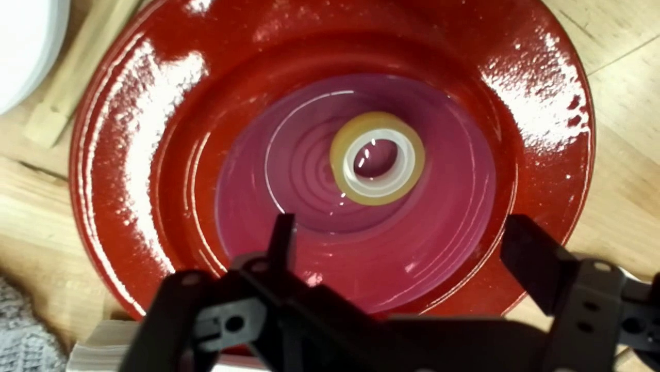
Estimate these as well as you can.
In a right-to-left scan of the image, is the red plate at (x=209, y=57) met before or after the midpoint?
after

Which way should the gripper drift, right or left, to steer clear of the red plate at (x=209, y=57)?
right

